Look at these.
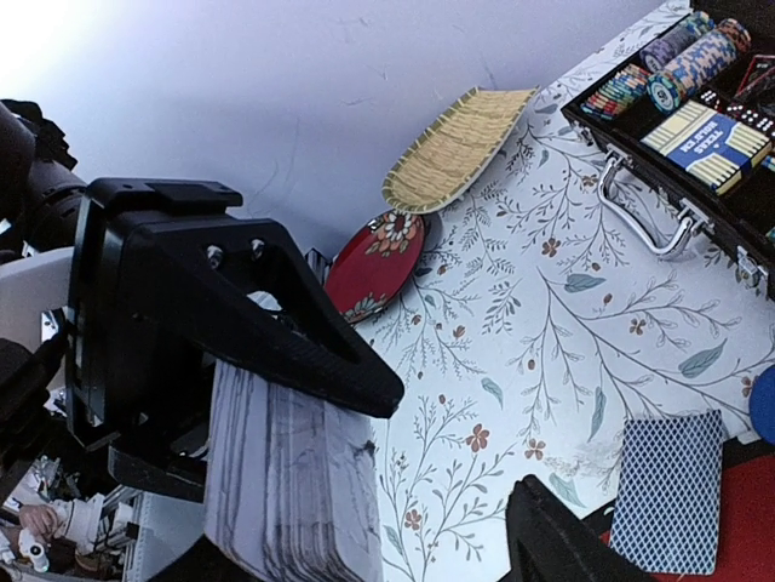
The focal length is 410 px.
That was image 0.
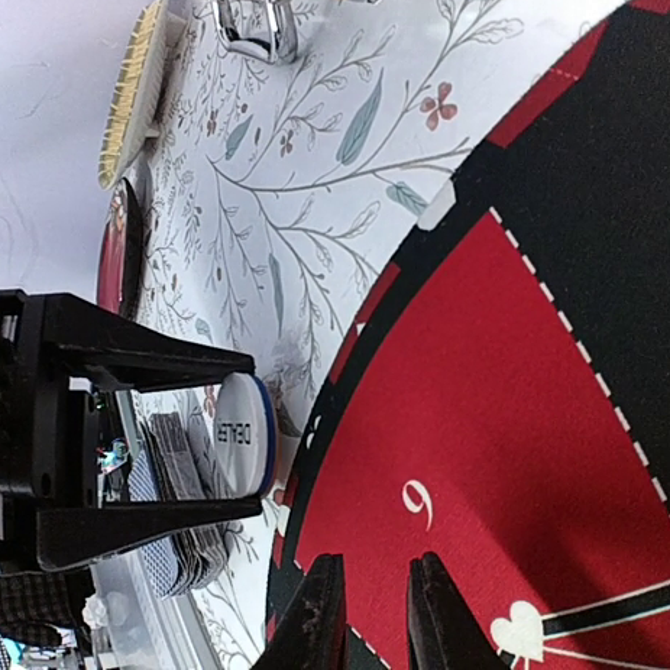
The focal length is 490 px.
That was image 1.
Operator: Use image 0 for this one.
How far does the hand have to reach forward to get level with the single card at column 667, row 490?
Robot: 1.6 inches or so.
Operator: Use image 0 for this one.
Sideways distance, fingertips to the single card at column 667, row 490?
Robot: Something like 5.7 inches right.
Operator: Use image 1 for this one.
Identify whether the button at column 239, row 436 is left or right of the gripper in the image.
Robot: Pretty sure it's left.
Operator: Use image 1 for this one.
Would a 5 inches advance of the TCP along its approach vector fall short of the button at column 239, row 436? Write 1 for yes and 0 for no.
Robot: 0
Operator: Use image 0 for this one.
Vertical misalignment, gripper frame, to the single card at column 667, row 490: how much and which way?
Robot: Move 3.1 inches down.
